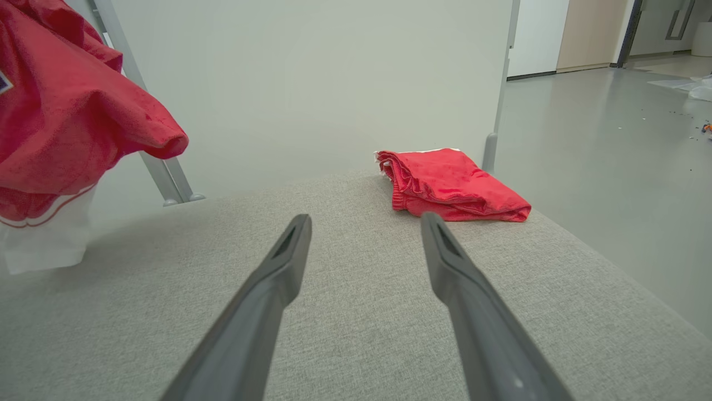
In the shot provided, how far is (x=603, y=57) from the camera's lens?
304.7cm

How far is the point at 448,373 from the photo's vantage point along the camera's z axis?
0.592ft

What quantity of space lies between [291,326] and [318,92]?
2.031 ft

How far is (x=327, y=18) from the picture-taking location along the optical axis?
0.637 metres

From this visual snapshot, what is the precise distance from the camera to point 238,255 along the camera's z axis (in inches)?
11.48

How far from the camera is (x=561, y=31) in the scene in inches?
111.95

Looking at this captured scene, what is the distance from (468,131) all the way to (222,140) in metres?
0.740

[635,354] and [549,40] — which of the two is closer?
[635,354]

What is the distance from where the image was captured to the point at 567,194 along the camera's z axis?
3.671ft

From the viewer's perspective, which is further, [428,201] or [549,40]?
[549,40]

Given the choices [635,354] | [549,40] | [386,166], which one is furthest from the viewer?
[549,40]

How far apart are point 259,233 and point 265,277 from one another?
26.1 centimetres

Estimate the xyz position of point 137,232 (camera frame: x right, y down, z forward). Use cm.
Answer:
(-28.3, 4.3, 35.1)

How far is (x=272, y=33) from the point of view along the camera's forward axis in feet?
2.032

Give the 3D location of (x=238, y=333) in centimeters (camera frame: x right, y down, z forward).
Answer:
(-2.6, 3.0, 6.2)

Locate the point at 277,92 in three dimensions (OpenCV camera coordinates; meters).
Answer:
(-0.192, -0.266, 0.680)

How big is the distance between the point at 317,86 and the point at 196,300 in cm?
59.4

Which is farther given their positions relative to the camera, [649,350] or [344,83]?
[344,83]

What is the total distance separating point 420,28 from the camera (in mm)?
705

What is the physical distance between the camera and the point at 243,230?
0.333 m

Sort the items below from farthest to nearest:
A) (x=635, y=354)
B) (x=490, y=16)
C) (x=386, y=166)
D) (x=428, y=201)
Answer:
(x=490, y=16) > (x=386, y=166) > (x=428, y=201) > (x=635, y=354)

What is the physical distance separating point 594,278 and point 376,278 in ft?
0.638

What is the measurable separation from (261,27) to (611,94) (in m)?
3.019
